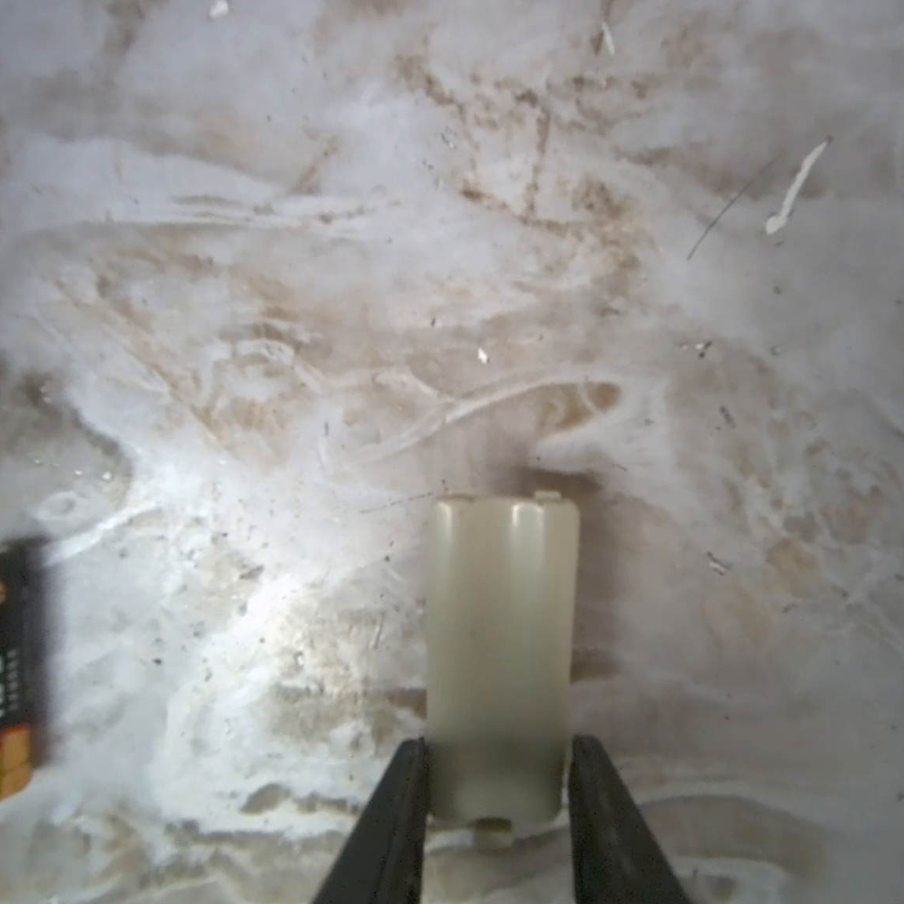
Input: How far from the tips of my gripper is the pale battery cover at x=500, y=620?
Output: Approx. 2.8 centimetres.
